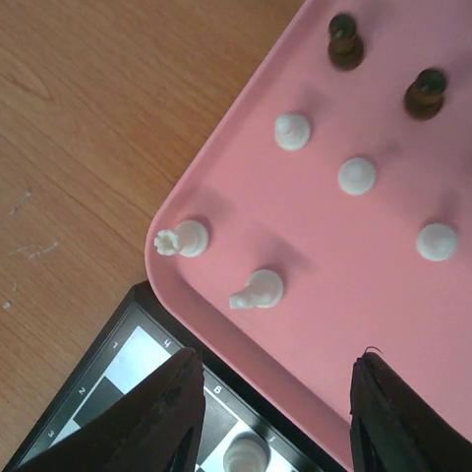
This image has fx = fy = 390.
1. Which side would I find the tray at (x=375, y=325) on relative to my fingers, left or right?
right
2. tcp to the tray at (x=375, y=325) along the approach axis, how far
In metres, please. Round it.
0.07 m
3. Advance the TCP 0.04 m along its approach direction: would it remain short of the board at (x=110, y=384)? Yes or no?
yes
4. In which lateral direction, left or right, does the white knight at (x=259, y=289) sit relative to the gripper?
left
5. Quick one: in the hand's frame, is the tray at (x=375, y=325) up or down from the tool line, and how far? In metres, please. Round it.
0.04 m down
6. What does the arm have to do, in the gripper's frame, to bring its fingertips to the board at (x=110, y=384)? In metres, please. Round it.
0.08 m to the left; 0.08 m down; 0.06 m forward
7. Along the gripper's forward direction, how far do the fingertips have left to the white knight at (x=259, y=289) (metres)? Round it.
0.07 m
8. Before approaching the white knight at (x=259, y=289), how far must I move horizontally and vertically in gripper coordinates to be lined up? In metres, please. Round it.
0.01 m to the left; 0.02 m down
